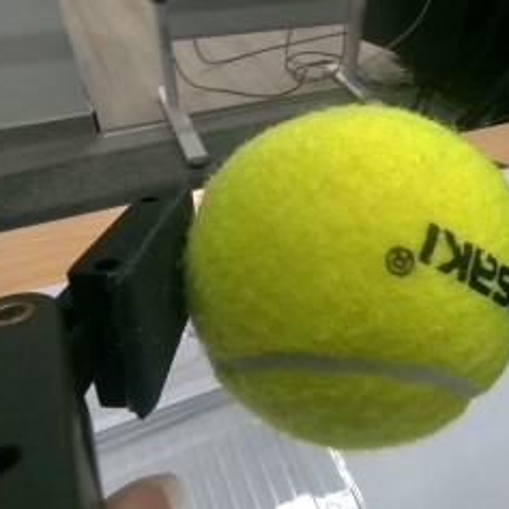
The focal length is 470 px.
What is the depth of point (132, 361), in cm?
8.0
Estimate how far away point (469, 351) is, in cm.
8.3
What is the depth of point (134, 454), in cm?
26.5
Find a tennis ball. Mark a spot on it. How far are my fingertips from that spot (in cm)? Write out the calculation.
Where the fingertips would meet: pixel (342, 237), depth: about 10.8 cm
Tennis ball: pixel (357, 256), depth: about 7.7 cm
Forward = object depth - fingertip depth = 7.7 - 10.8 = -3.1 cm
Right of the fingertips: about 0.1 cm
Down from the fingertips: about 0.4 cm
Total distance = sqrt(forward^2 + right^2 + down^2) = sqrt((-3.1)^2 + 0.1^2 + 0.4^2) = 3.1 cm
